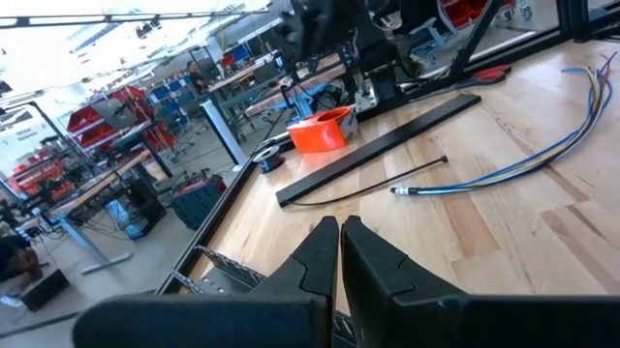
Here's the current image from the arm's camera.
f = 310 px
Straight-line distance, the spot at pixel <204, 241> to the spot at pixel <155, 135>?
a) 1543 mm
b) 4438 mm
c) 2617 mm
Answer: b
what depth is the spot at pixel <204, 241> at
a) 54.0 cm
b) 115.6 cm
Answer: a
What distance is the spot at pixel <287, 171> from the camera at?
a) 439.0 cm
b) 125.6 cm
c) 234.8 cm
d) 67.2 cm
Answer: d
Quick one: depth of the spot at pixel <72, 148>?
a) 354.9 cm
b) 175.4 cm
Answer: a
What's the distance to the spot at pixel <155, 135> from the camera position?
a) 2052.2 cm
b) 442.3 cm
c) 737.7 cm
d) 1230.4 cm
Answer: b
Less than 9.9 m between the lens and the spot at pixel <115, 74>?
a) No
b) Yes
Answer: b
